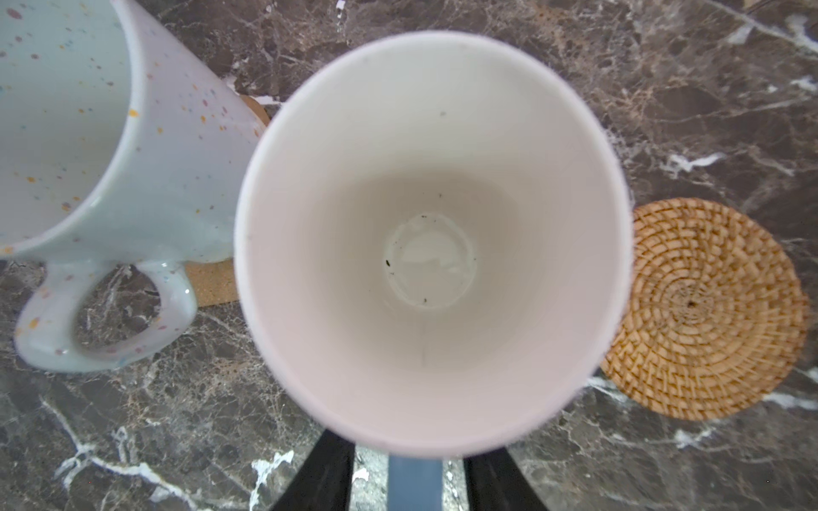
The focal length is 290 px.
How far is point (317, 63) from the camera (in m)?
0.186
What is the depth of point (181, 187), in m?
0.098
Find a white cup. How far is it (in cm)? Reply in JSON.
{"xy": [129, 139], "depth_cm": 8.0}
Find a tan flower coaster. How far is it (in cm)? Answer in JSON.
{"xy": [211, 277], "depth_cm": 17.6}
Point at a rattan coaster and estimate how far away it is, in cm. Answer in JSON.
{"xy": [708, 341], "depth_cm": 14.8}
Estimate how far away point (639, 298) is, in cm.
15.3
